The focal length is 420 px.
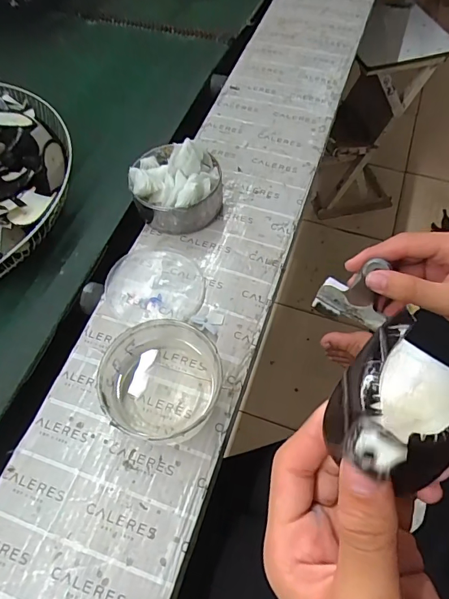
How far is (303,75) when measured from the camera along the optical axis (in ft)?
2.511

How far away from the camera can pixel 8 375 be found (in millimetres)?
501

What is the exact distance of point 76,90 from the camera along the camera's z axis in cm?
84.8

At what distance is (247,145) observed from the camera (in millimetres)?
668

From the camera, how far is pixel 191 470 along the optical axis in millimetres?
421

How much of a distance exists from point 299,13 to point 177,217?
65.3 centimetres

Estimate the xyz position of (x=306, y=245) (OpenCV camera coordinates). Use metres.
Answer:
(0.316, -0.209, 1.642)

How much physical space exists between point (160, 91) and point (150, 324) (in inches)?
23.47

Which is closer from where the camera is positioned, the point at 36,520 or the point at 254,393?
the point at 36,520

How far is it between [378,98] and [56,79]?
3.234 ft

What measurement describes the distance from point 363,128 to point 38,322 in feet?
4.253

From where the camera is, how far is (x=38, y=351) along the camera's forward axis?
51.5 cm

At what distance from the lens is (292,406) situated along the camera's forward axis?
132.0cm

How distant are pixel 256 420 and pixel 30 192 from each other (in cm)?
96.2

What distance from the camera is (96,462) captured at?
1.398 ft

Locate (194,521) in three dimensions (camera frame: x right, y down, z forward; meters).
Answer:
(-0.029, 0.209, 0.401)

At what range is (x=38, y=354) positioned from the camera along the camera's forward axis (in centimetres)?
51.5

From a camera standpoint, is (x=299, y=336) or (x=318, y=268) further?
(x=318, y=268)

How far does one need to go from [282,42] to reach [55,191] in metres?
0.561

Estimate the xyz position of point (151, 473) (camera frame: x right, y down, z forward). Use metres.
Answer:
(-0.072, 0.172, 0.420)

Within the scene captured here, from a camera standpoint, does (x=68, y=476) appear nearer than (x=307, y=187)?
Yes

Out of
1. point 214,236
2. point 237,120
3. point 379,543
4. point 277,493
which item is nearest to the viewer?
point 379,543

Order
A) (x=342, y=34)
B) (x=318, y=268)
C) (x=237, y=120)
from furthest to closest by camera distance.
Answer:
(x=318, y=268) → (x=342, y=34) → (x=237, y=120)
